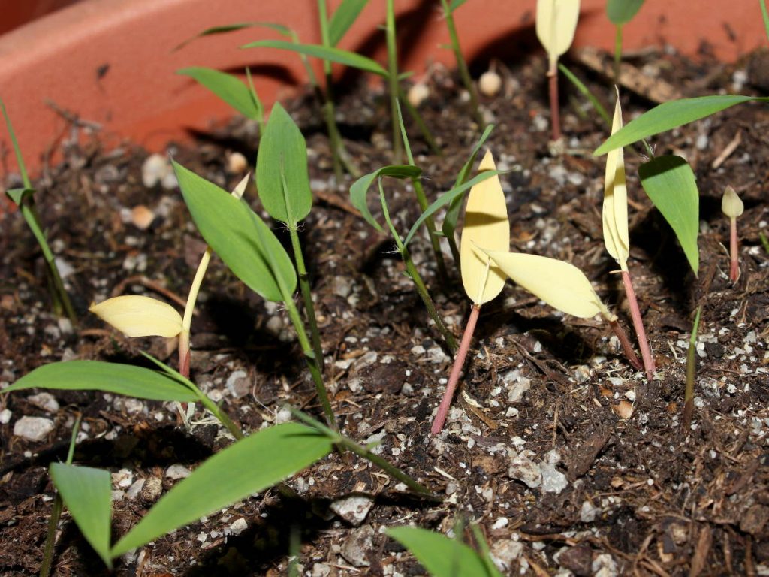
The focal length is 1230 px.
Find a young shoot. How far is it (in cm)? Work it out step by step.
Location: (620, 235)
Opposite edges: (618, 92), (648, 379)
Size in the image = √((648 − 618)² + (379 − 92)²) = 289 px
Physical size ≈ 4.8 cm
Distance = focal length × physical size ÷ size in the image = 1230 × 4.8 ÷ 289 = 20.4 cm
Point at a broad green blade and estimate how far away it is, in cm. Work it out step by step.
Location: (230, 478)
Opposite edges: (110, 552), (319, 433)
Size in the image = √((319 − 110)² + (552 − 433)²) = 241 px
Physical size ≈ 3.3 cm
Distance = focal length × physical size ÷ size in the image = 1230 × 3.3 ÷ 241 = 16.8 cm
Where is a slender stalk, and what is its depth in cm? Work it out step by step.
Location: (416, 275)
Opposite edges: (379, 181), (453, 350)
Size in the image = √((453 − 379)² + (350 − 181)²) = 184 px
Physical size ≈ 3.1 cm
Distance = focal length × physical size ÷ size in the image = 1230 × 3.1 ÷ 184 = 20.7 cm
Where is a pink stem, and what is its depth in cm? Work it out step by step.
Location: (456, 371)
Opposite edges: (435, 434), (477, 305)
Size in the image = √((477 − 435)² + (434 − 305)²) = 136 px
Physical size ≈ 2.3 cm
Distance = focal length × physical size ÷ size in the image = 1230 × 2.3 ÷ 136 = 20.8 cm
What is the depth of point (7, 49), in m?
0.256
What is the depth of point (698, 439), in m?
0.202
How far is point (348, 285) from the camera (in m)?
0.243
